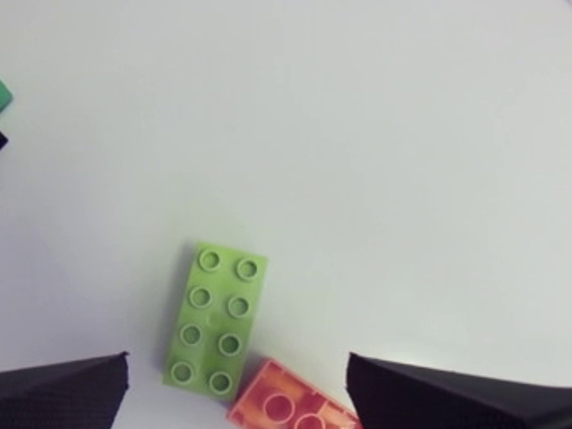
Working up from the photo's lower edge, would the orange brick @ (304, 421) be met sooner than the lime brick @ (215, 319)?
yes
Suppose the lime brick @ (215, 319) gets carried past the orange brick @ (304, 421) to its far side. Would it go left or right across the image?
right
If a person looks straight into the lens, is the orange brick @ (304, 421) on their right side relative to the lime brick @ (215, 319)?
no
